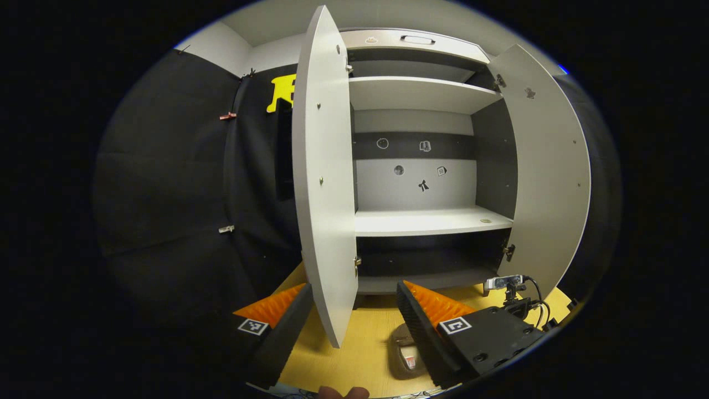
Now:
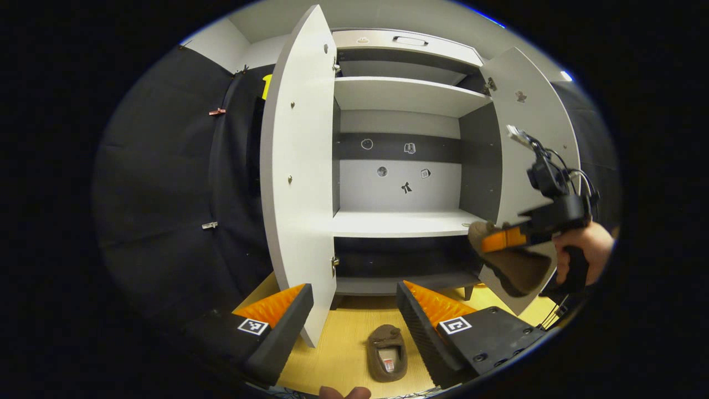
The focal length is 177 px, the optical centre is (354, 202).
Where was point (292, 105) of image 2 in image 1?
[318, 106]
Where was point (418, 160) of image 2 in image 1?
[434, 158]
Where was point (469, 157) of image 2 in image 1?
[484, 153]
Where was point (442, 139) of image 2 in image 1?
[455, 136]
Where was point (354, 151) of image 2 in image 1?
[370, 151]
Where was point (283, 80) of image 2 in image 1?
[308, 81]
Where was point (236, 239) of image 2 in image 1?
[254, 241]
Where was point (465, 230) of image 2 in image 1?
[484, 226]
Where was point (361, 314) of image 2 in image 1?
[382, 313]
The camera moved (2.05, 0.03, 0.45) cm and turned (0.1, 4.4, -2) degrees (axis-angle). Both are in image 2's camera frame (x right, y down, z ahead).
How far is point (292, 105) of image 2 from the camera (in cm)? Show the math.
In image 1: (318, 106)
Lens distortion: too large to triangulate
Estimated depth ≈ 16.7 cm
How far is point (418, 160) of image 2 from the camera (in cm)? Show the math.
In image 1: (434, 158)
Lens distortion: too large to triangulate
Estimated depth ≈ 64.1 cm
